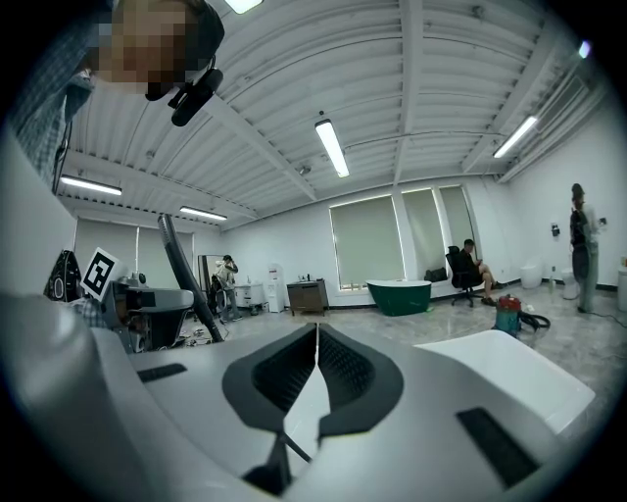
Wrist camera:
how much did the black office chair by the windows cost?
can't tell from the photo
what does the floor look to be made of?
polished stone or tile, by the look of it
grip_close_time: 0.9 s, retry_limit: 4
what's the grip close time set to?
0.9 s
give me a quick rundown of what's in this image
Fisheye view over a gripper with black textured fingers in a white-walled room, with a green bathtub, a white basin, a red-topped machine on the floor and a few people around.
Is the spot at [415, 218] nearer the camera than the green tub at pixel [398, 294], or is it the reverse?
Pretty sure it's the green tub at pixel [398, 294].
